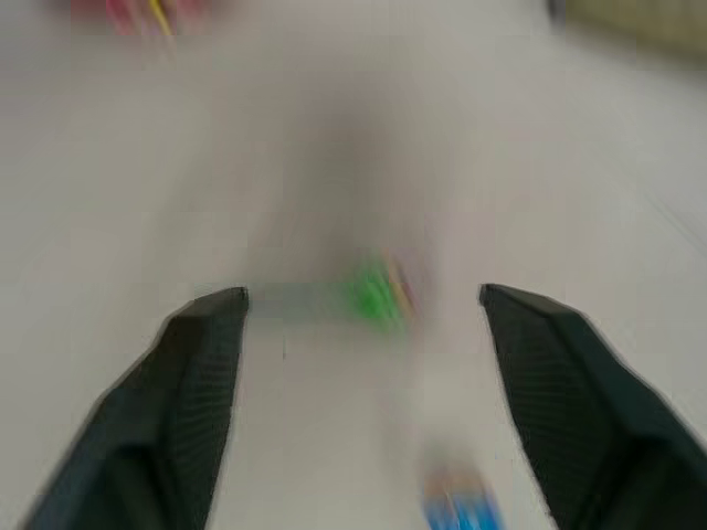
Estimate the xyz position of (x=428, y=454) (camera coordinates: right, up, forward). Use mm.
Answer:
(26, -62, 142)

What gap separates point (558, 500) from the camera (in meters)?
0.068

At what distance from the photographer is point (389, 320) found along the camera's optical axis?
0.161 m

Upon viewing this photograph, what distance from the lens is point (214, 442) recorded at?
73 mm

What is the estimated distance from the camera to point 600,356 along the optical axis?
66 mm

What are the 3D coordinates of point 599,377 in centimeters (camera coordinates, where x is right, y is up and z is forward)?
(3.7, -1.6, 6.3)

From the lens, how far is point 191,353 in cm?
6.7

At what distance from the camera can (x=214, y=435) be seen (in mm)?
73

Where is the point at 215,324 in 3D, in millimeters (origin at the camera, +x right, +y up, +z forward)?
(-23, -10, 76)

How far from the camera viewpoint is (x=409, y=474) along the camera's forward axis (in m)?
0.139

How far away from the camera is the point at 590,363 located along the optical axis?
0.065m

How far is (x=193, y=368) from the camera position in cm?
6.5
